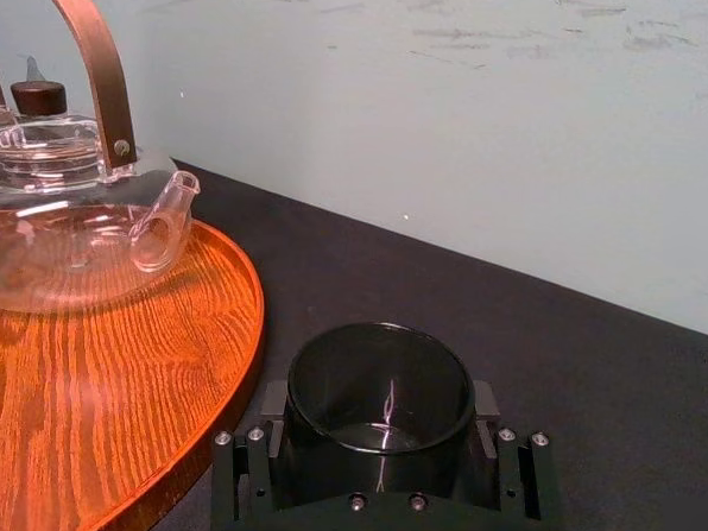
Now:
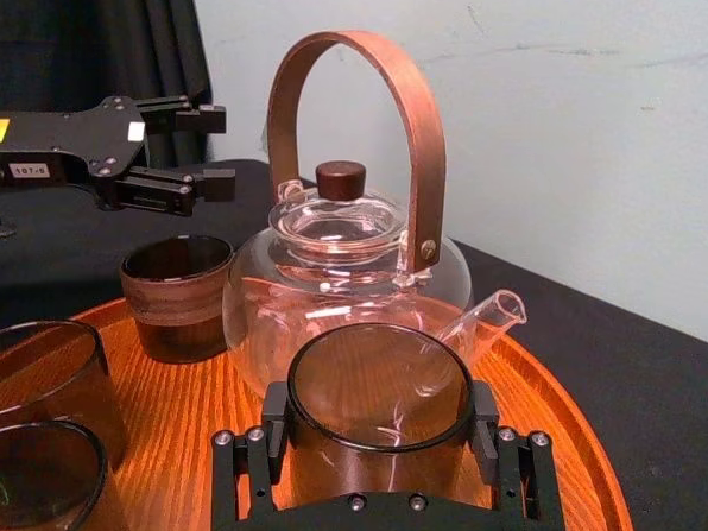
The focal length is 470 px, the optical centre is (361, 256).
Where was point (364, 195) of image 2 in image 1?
[67, 112]
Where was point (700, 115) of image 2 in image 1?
[363, 53]
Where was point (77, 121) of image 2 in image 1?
out of view
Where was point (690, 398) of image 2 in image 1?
[359, 262]
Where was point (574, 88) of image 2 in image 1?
[283, 30]
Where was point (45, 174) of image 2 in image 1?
out of view
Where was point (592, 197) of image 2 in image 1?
[307, 123]
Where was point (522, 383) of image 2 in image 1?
[233, 264]
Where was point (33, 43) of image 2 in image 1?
out of view
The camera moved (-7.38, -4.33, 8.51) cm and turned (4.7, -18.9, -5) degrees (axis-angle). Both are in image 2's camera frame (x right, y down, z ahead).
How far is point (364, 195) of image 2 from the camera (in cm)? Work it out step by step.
Match in image 1: (67, 112)
Lens distortion: small
Corrected for the turn = (67, 112) rotated by (-4.7, 18.9, 5) degrees = (265, 153)
Shift in x = 265 - 364 = -99 px
Pixels from centre = 265 - 361 = -96 px
Depth = (focal length * move right - pixels from centre * move ahead) / shift = (470 * (-7.38) - (-96) * 8.51) / (-99) = (-3468.6 - (-816.96)) / (-99) = -2651.64 / (-99) = 26.8 cm
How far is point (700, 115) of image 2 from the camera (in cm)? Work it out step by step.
Match in image 1: (363, 53)
Lens distortion: small
Corrected for the turn = (363, 53) rotated by (-4.7, 18.9, 5) degrees = (538, 94)
Shift in x = 538 - 700 = -162 px
Pixels from centre = 538 - 361 = 177 px
Depth = (focal length * move right - pixels from centre * move ahead) / shift = (470 * (-7.38) - 177 * 8.51) / (-162) = (-3468.6 - 1506.27) / (-162) = -4974.87 / (-162) = 30.7 cm
